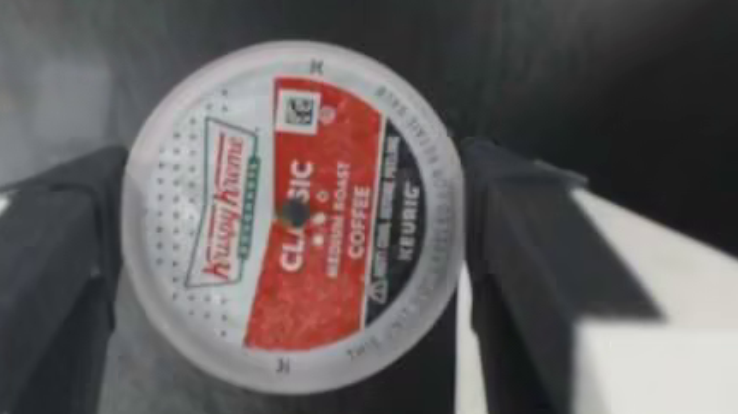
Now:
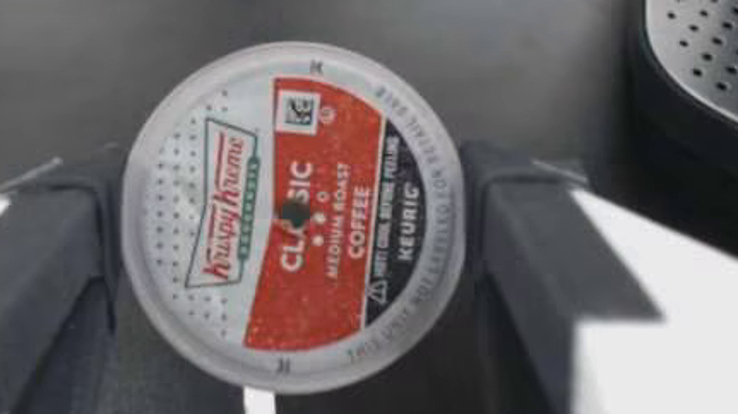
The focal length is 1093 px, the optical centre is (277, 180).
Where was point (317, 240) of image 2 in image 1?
moved
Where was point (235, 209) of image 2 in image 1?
moved
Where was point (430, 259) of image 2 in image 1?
moved
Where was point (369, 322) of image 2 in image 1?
moved
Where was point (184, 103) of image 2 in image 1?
moved
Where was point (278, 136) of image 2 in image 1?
moved
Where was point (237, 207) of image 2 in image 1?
moved
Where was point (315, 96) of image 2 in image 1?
moved
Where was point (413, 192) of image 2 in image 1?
moved
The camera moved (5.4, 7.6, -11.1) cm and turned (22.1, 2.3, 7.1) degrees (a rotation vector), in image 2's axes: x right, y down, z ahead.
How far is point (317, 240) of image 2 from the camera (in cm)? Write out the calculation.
Same point in image 1: it moved, so can't triangulate
Depth by eye ≈ 11.7 cm
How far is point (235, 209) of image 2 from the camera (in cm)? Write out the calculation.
Same point in image 1: it moved, so can't triangulate
Depth by eye ≈ 11.8 cm
